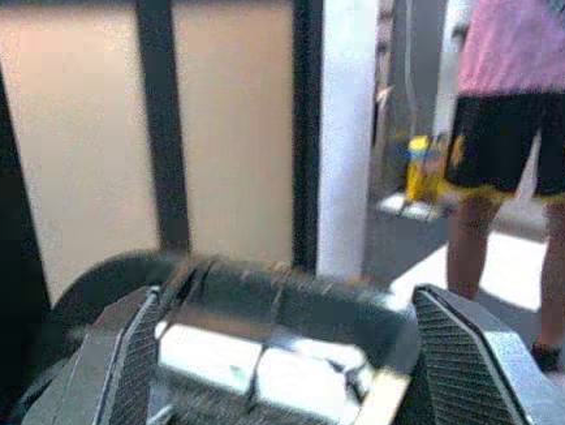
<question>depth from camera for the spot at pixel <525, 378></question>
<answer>8 centimetres</answer>
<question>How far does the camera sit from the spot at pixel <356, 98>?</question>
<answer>112 centimetres</answer>
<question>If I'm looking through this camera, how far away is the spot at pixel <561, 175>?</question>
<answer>108 centimetres</answer>
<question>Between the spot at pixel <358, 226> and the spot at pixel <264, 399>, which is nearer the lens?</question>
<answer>the spot at pixel <264, 399></answer>
